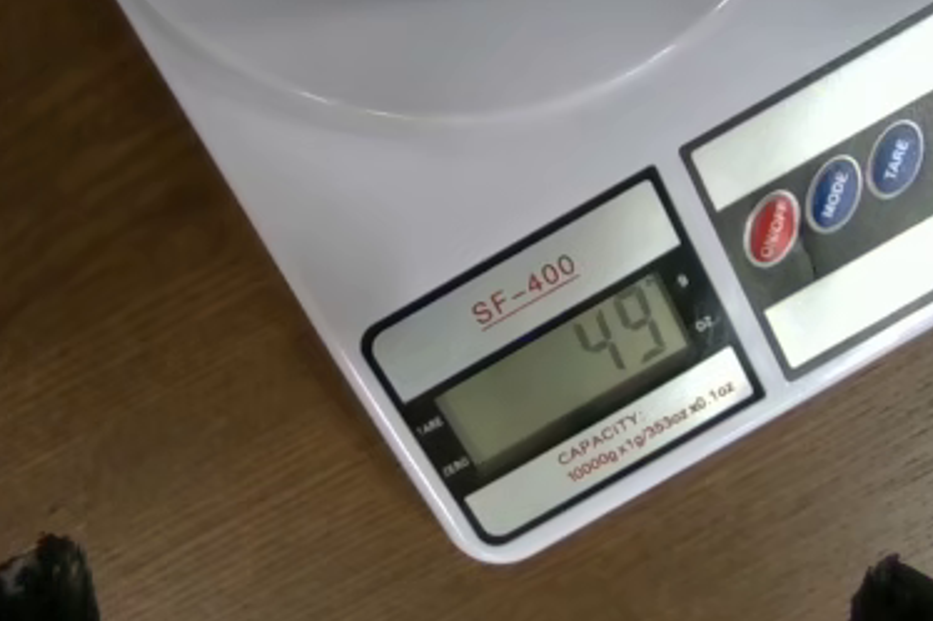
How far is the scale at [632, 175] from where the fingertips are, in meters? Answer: About 0.093 meters straight-line.
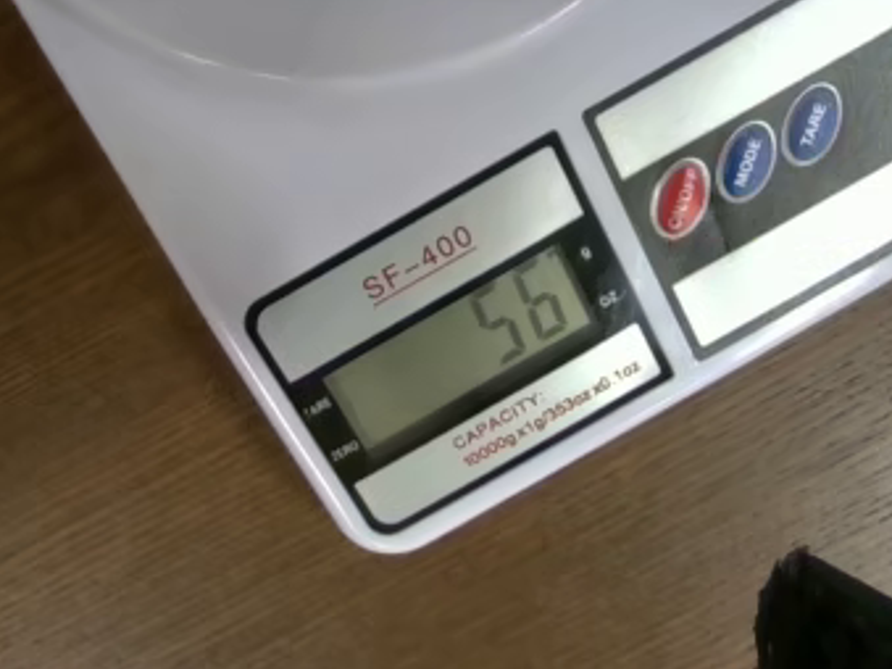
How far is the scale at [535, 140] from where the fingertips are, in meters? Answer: About 0.094 meters straight-line.
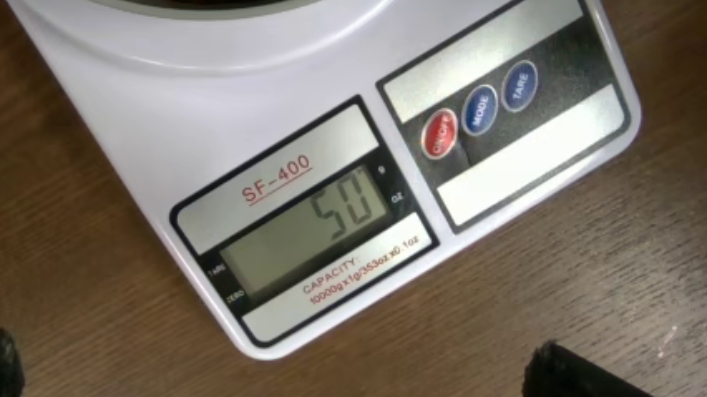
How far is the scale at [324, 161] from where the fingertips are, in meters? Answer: About 0.081 meters straight-line.
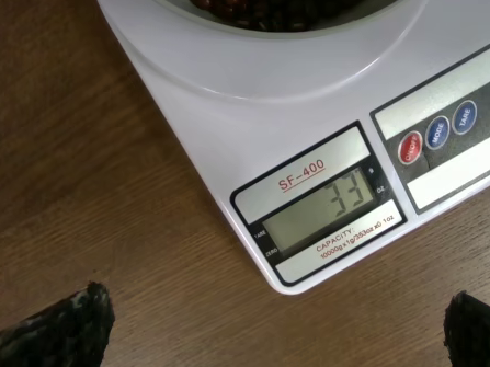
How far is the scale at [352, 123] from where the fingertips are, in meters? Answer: About 0.094 meters straight-line.
